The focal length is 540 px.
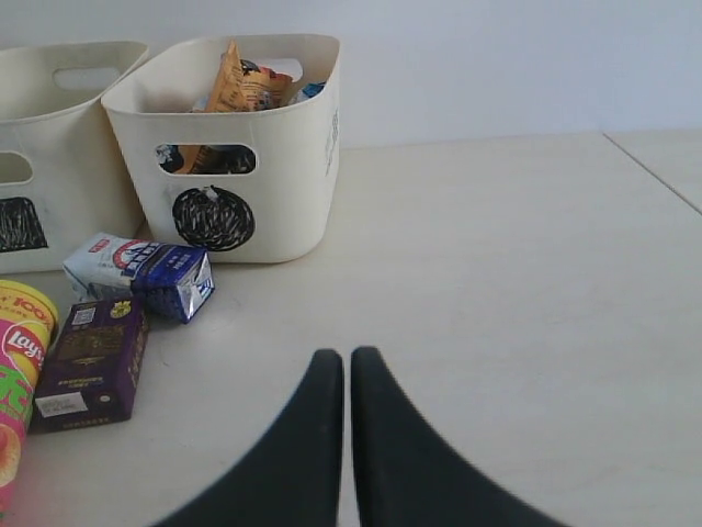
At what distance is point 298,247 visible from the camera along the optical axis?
477mm

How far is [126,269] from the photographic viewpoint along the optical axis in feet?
1.327

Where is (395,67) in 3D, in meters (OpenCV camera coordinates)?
(0.053, -0.204, 0.640)

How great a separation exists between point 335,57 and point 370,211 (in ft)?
0.543

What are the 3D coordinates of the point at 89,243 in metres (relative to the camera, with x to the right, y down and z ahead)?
(-0.208, 0.002, 0.434)

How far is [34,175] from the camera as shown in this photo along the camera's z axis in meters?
0.419

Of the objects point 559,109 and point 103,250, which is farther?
point 559,109

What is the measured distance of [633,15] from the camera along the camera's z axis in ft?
2.038

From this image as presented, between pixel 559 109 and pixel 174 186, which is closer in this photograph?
pixel 174 186

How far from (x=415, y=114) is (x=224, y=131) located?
0.338 m

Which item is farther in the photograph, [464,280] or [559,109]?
[559,109]

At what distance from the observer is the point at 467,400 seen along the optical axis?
347mm

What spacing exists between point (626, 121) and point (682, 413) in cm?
47.0

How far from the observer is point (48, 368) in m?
0.343

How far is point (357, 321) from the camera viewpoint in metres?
0.415

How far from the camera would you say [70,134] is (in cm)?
41.5

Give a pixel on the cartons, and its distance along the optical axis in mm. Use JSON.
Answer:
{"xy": [137, 275], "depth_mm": 399}

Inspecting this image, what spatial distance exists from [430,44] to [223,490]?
625mm

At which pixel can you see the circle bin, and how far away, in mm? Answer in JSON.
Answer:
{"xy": [236, 165], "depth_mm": 443}
